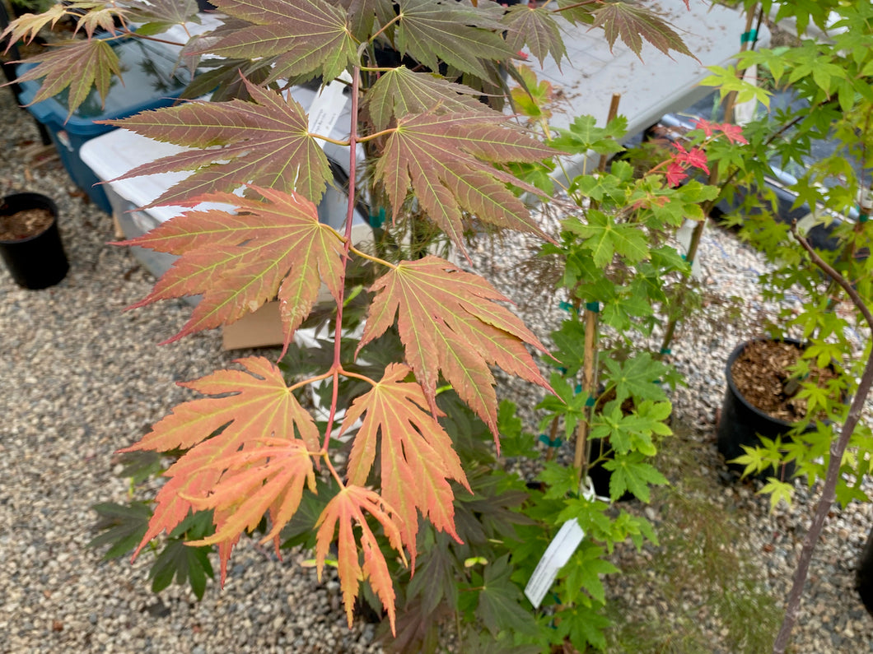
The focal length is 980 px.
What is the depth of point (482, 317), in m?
0.81
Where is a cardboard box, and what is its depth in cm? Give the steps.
Location: (269, 313)
Endpoints: (221, 348), (372, 234)
Span in the image = √((372 − 221)² + (348 − 234)²) = 189 px
Actual span ≈ 34.9 cm
Depth = focal length × actual span / span in the image = 980 × 34.9 / 189 = 181.0 cm
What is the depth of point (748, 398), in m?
1.64
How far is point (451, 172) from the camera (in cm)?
86.2
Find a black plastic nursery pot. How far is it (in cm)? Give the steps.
Location: (749, 424)
Endpoints: (733, 350), (761, 478)
Span in the image = √((761 − 733)² + (478 − 350)²) = 131 px
Actual span ≈ 21.7 cm
Depth = focal length × actual span / span in the image = 980 × 21.7 / 131 = 162.3 cm
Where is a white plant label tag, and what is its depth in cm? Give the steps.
Location: (553, 561)
Endpoints: (529, 600), (577, 522)
Span in the image = √((577 − 529)² + (600 − 522)²) = 92 px
Actual span ≈ 11.1 cm
Depth = focal length × actual span / span in the image = 980 × 11.1 / 92 = 118.2 cm
